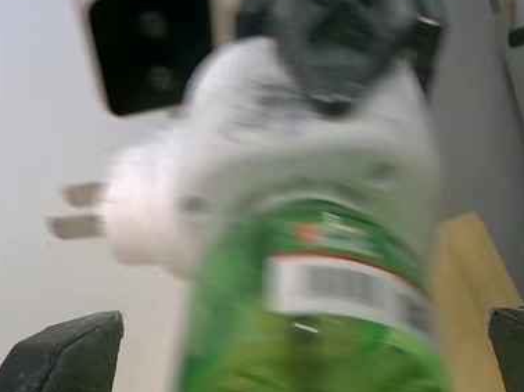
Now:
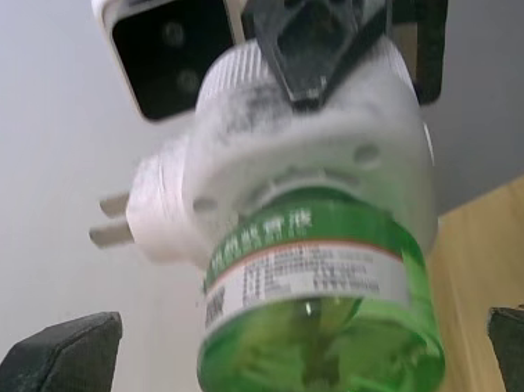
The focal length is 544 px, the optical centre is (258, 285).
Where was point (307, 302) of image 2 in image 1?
moved
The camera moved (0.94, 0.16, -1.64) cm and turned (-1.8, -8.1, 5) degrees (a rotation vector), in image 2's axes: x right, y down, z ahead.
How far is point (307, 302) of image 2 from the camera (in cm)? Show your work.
Match in image 1: it moved, so can't triangulate
Depth ≈ 8.4 cm
